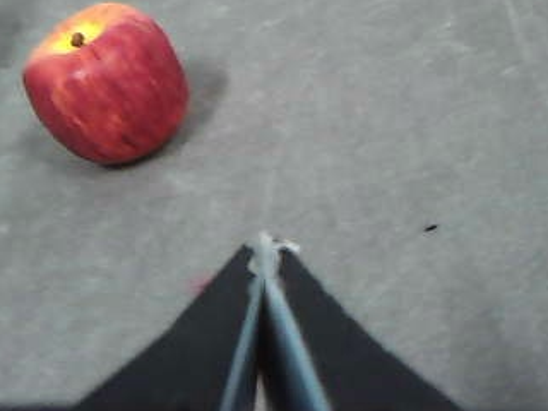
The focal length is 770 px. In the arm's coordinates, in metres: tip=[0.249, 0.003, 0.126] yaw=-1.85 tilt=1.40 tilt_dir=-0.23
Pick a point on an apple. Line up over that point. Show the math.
Apple: at (105, 81)
Spot straight below the gripper: below the image
Error right in the image ≈ -0.091 m
Error up in the image ≈ 0.198 m
Image right, in the arm's axes = (cos(yaw), sin(yaw)) = (cos(-1.85), sin(-1.85)) = (-0.276, -0.961)
Image up, in the arm's axes = (-sin(yaw), cos(yaw)) = (0.961, -0.276)
Move = error right · image right + error up · image up = -0.091 · (-0.276, -0.961) + 0.198 · (0.961, -0.276) = (0.215, 0.033) m
Target = tip + move = (0.249, 0.003) + (0.215, 0.033) = (0.464, 0.036) m
Length of the move = √(0.215² + 0.033²) = 0.218 m
Lined up already (within 0.02 m)? 0.218 ≥ 0.02, so no
